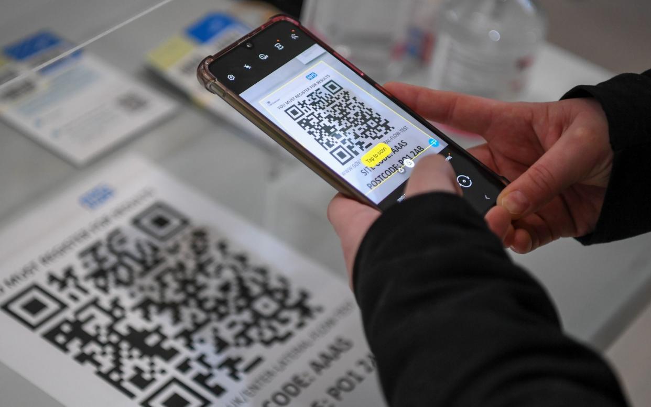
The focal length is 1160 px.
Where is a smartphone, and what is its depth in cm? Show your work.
Location: (335, 116)
Endpoints: (220, 51), (494, 205)
Apparent span = √((494 − 220)² + (205 − 51)²) = 314 px
Physical span ≈ 15.0 cm
Distance = focal length × physical span / apparent span = 1160 × 15.0 / 314 = 55.4 cm
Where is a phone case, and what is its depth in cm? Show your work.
Location: (285, 136)
Endpoints: (202, 64), (503, 180)
Apparent span = √((503 − 202)² + (180 − 64)²) = 323 px
Physical span ≈ 15.0 cm
Distance = focal length × physical span / apparent span = 1160 × 15.0 / 323 = 53.9 cm
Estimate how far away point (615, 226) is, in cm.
55.9
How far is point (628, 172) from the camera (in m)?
0.545
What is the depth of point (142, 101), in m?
0.763
